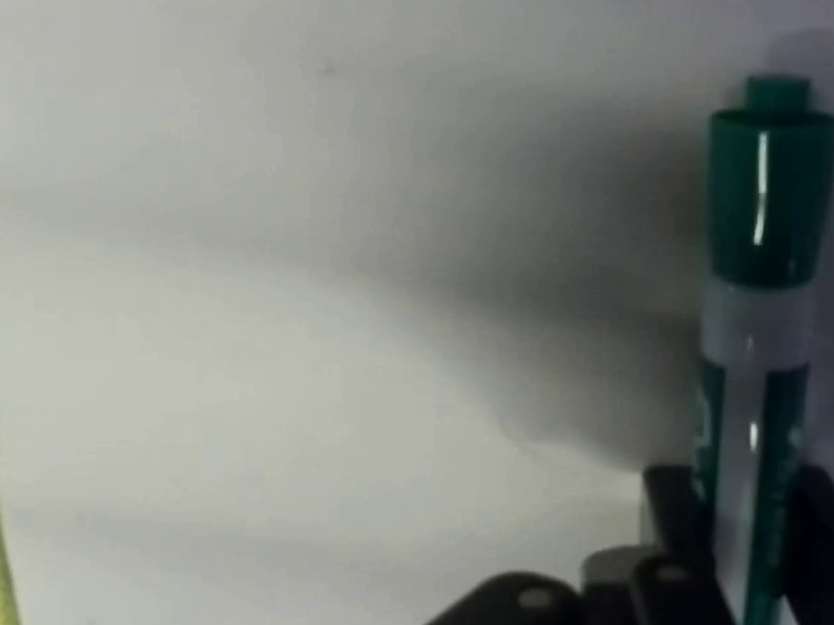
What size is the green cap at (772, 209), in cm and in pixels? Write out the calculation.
Physical size ≈ 3.0 cm
Endpoints: (770, 288), (776, 75)
Size in pixels = √((776 - 770)² + (288 - 75)²) = 213 px
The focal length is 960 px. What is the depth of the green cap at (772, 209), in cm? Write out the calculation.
Depth = focal length × physical size / size in pixels = 960 × 3.0 / 213 = 13.5 cm
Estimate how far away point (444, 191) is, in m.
0.15
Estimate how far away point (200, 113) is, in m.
0.14
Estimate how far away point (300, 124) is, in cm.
14.3
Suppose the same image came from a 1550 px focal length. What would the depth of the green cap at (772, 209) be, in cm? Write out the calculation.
Depth = focal length × physical size / size in pixels = 1550 × 3.0 / 213 = 21.8 cm
